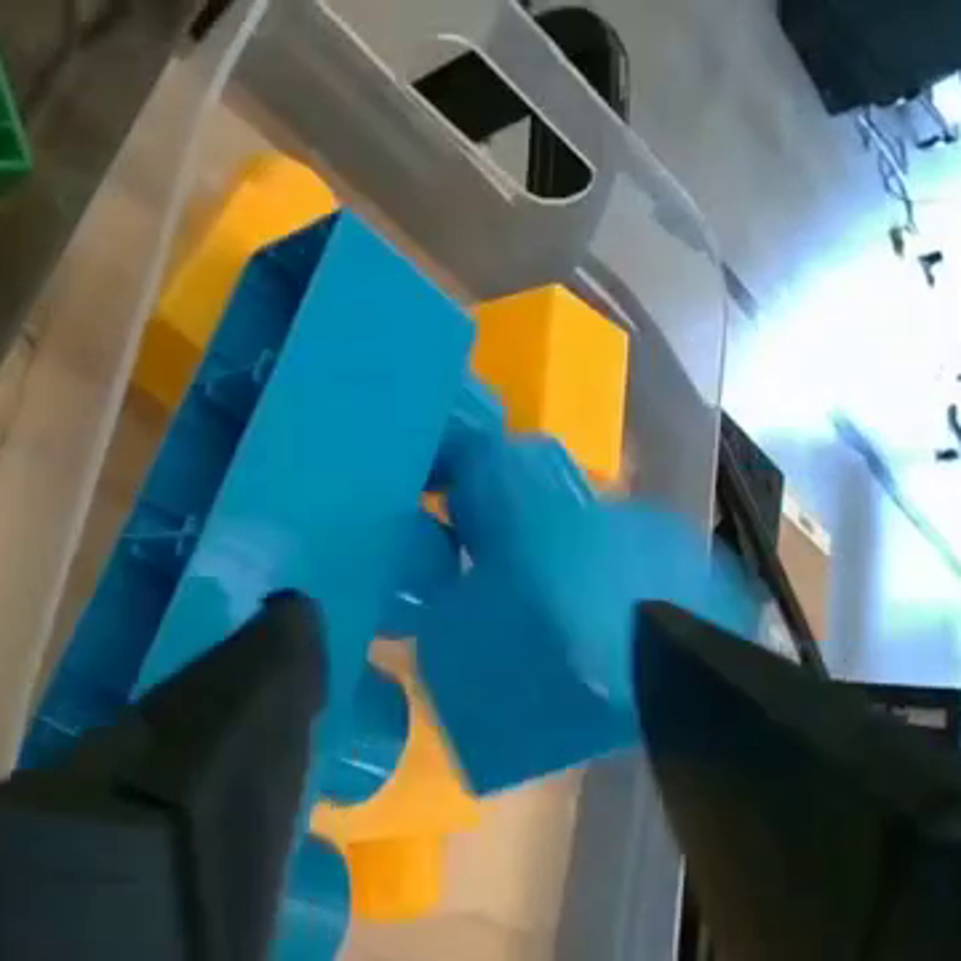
Which direction and how far sideways to align the fingertips with the blurred blue brick at 569,628? Answer: 1.8 cm to the right
How far forward must the end effector still travel before its fingertips draw even with the blurred blue brick at 569,628? Answer: 3.0 cm
